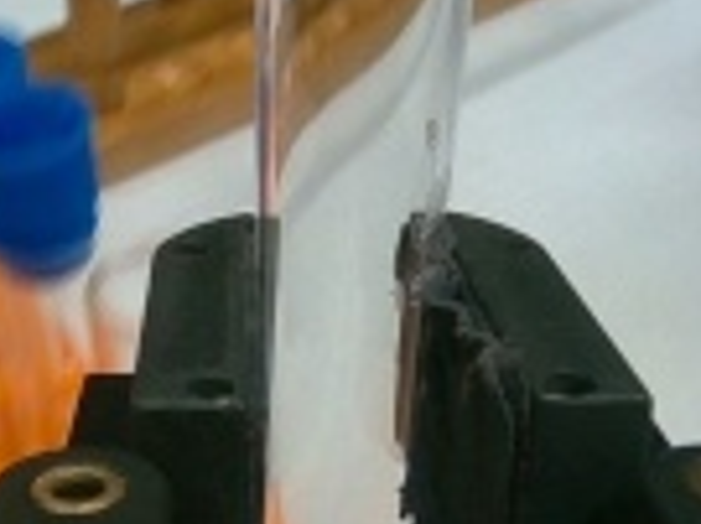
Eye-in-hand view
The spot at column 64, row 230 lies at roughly 124 millimeters from the camera.
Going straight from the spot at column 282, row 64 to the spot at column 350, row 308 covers 19 millimeters.
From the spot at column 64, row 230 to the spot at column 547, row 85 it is 268 millimeters.
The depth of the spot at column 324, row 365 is 88 millimeters.
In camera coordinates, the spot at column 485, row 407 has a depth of 81 millimeters.
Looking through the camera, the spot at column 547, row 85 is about 369 millimeters away.
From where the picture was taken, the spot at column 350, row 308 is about 87 millimeters away.
